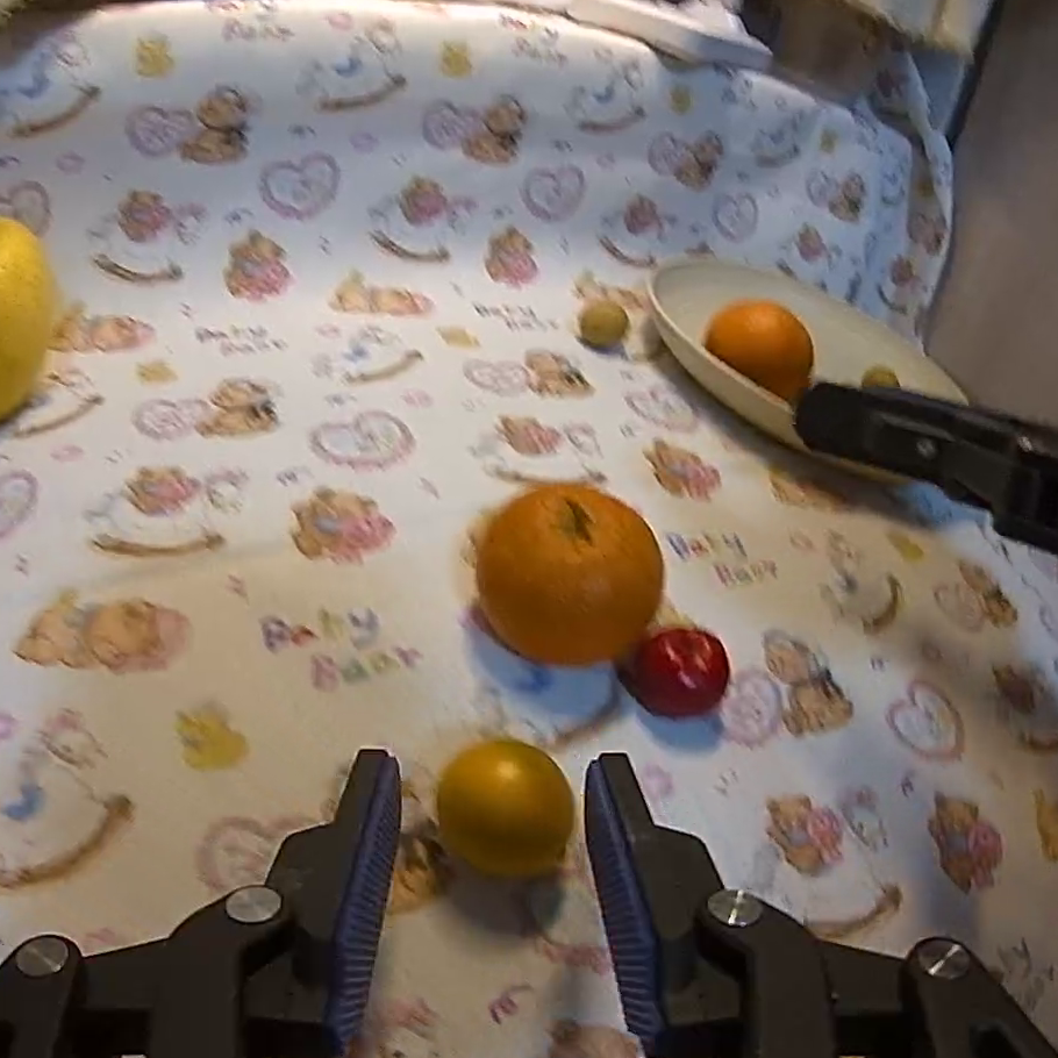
**Question:** If you flipped this picture across its horizontal axis, on which side of the small red fruit @ (679,670) would the small yellow-green fruit @ (506,805) be: left or right?
**Answer:** left

**Question:** If the small yellow-green fruit @ (506,805) is pushed straight away from the small red fruit @ (679,670), which way does the small yellow-green fruit @ (506,805) slide in the image, right or left?
**Answer:** left

**Question:** If I add a logo on one half, which half makes it overlap the part of the bear-print cloth @ (207,555), left or right?
**Answer:** left

